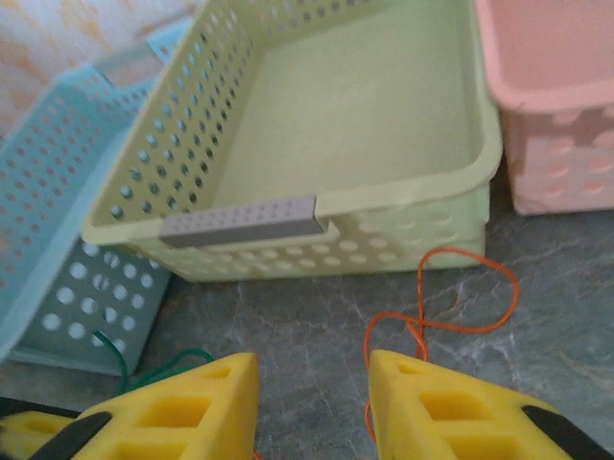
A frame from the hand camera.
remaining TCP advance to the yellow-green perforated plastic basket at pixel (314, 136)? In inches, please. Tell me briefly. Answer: 8.8 inches forward.
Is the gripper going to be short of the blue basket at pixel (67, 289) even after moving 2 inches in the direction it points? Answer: yes
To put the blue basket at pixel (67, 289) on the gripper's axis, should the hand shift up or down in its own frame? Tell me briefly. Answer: Shift down.
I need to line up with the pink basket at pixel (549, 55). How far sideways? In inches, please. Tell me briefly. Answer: It's 5.9 inches to the right.
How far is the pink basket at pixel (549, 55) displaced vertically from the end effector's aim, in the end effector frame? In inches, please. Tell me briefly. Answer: Estimate: 2.7 inches up.
